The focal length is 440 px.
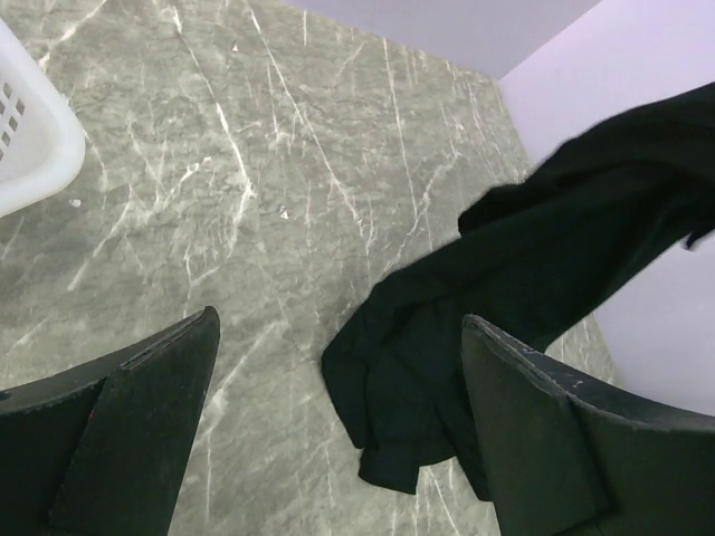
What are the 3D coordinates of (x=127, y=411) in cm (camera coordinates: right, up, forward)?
(-4.8, -3.0, 9.1)

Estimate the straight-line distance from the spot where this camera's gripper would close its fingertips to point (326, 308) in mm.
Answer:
277

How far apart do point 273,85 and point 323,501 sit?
16.53 inches

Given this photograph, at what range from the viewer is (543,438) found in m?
0.08

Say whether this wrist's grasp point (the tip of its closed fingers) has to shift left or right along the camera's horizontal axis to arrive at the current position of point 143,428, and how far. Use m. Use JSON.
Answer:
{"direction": "left", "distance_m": 0.042}

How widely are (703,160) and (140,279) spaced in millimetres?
370

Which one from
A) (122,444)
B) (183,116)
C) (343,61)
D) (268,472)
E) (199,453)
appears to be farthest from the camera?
(343,61)

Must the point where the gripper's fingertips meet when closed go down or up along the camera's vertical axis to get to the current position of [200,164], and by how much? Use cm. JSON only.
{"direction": "up", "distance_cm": 11.3}

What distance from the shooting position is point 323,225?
459 mm

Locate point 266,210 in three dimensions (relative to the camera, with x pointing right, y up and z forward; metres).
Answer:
(-0.086, 0.058, 0.421)

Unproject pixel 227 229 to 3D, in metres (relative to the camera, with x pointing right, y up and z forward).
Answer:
(-0.114, 0.037, 0.386)

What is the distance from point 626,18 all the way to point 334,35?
0.52 meters

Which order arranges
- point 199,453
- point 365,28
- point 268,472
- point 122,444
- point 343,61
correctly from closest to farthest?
point 122,444
point 199,453
point 268,472
point 343,61
point 365,28

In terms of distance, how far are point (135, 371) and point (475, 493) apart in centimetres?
46.2

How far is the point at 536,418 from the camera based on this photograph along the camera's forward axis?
8.6cm

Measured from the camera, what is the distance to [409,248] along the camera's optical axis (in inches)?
21.00

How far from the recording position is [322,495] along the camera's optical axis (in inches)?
14.07

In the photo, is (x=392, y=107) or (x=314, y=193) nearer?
(x=314, y=193)

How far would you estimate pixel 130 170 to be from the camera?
0.35m

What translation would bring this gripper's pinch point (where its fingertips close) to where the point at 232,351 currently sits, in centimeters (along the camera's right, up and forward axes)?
(-9.3, -4.7, 20.3)

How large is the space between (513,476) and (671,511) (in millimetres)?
48

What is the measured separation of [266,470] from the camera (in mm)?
336

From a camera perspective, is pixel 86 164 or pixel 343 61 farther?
pixel 343 61

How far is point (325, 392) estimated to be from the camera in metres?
0.39

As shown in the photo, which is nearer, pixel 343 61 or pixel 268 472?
pixel 268 472

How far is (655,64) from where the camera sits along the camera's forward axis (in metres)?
0.71

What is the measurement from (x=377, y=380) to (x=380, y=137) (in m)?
0.32
